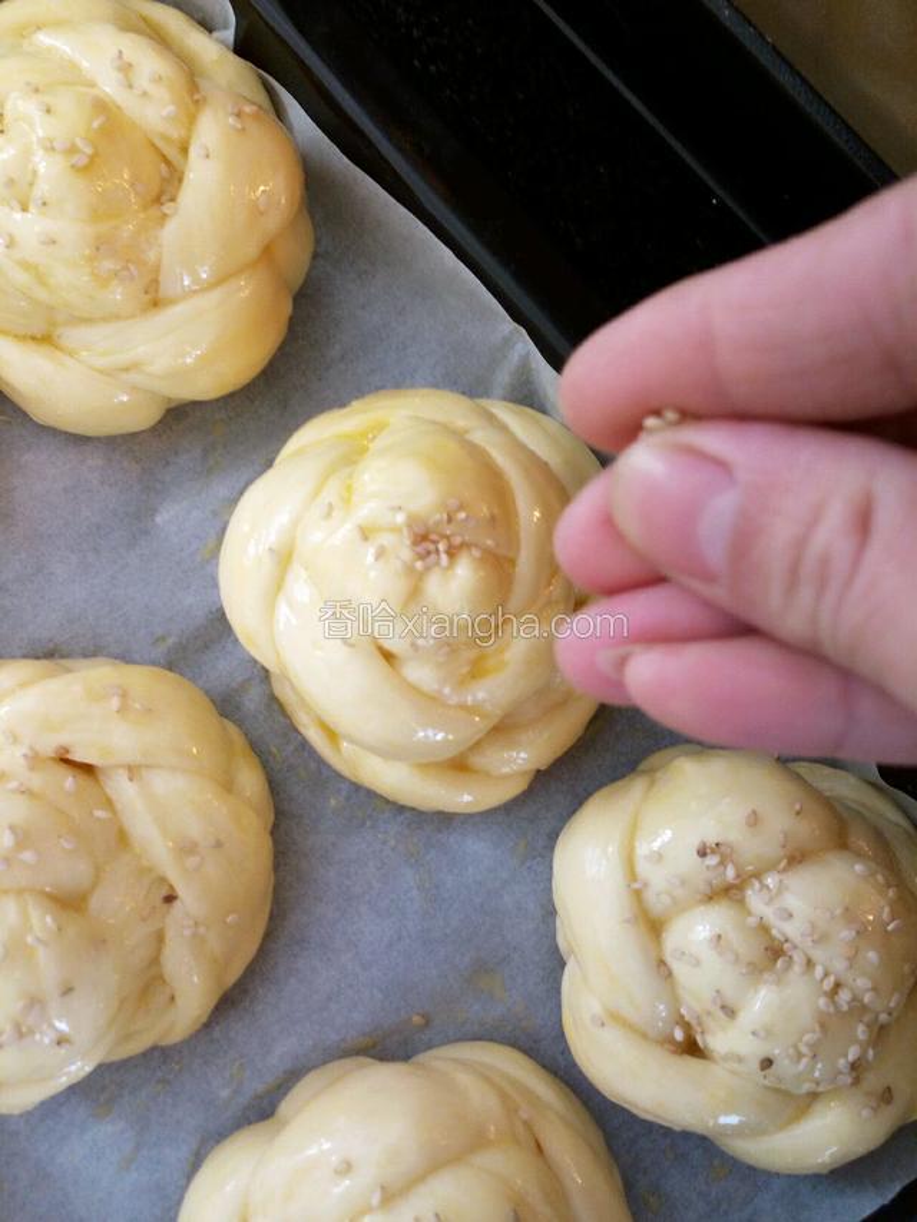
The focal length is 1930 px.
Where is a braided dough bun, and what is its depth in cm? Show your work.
Location: (397, 562)
Endpoints: (386, 393), (446, 808)
Apparent size = sqrt((446 - 386)^2 + (808 - 393)^2) = 419 px
Actual size: about 8.8 cm
Depth = focal length * actual size / apparent size = 1930 * 8.8 / 419 = 40.5 cm
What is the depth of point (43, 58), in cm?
41.8
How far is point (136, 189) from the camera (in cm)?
41.2
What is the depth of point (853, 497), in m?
0.287
